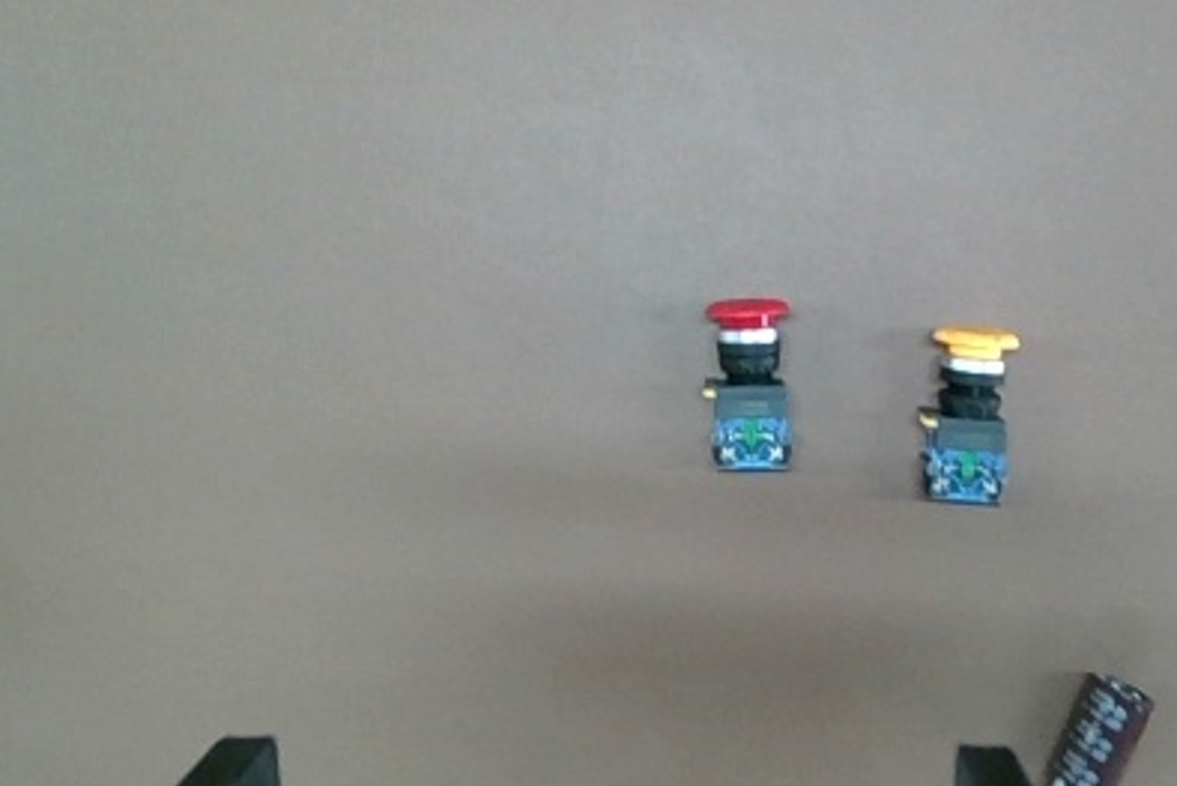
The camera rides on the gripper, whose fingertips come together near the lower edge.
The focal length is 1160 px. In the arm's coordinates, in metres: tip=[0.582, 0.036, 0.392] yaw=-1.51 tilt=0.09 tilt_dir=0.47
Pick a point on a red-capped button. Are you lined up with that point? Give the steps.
Red-capped button: at (733, 312)
Spot straight below the gripper: (704, 452)
Offset right in the image: about 0.014 m
Offset up in the image: about 0.067 m
Image right, in the arm's axes = (cos(yaw), sin(yaw)) = (cos(-1.51), sin(-1.51)) = (0.061, -0.998)
Image up, in the arm's axes = (-sin(yaw), cos(yaw)) = (0.998, 0.061)
Move = offset right * image right + offset up * image up = 0.014 * (0.061, -0.998) + 0.067 * (0.998, 0.061) = (0.068, -0.010) m
Goal = tip + move = (0.582, 0.036) + (0.068, -0.010) = (0.650, 0.026) m
Distance to move = sqrt(0.068^2 + (-0.010)^2) = 0.069 m
Lined up (within 0.02 m)? 0.069 >= 0.02, so no
